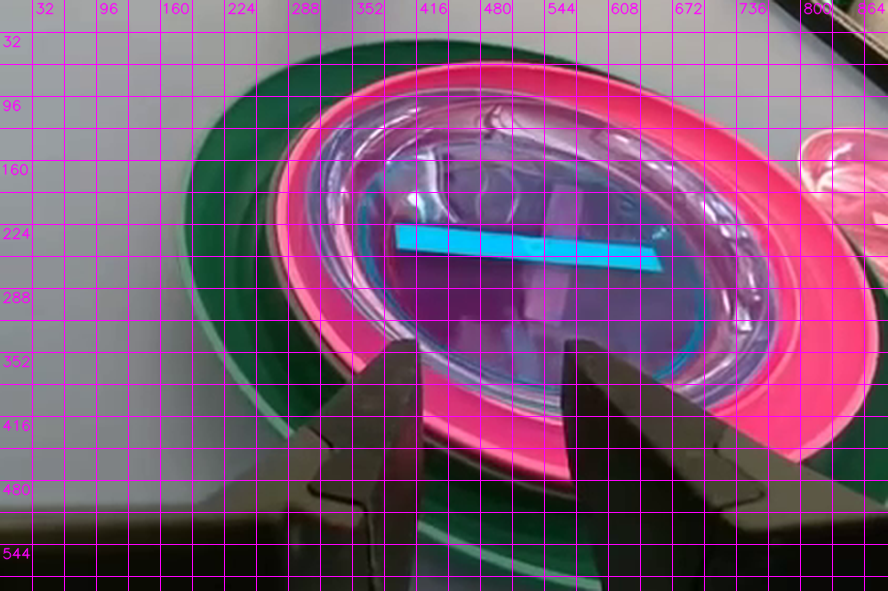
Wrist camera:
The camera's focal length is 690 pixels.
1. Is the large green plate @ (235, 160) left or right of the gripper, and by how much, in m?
left: 0.078m
